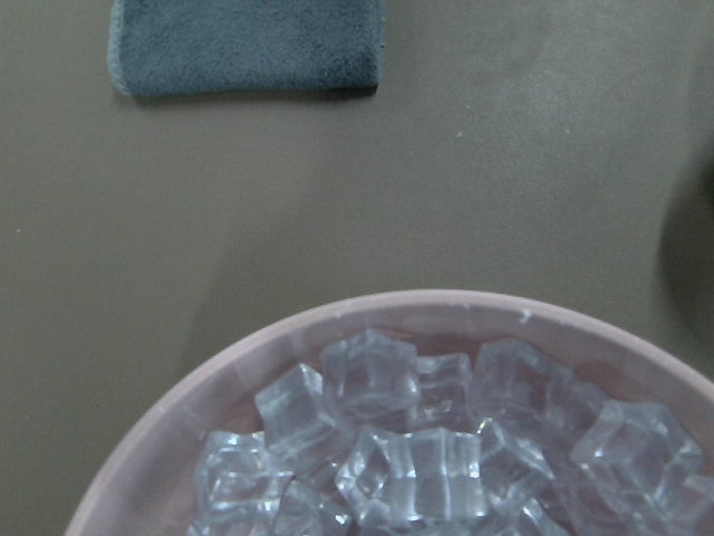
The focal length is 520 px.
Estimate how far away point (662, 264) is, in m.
0.219
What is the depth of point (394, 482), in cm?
16.1
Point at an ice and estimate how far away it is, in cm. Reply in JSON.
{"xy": [370, 367], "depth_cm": 15.9}
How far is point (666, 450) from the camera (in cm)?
14.2
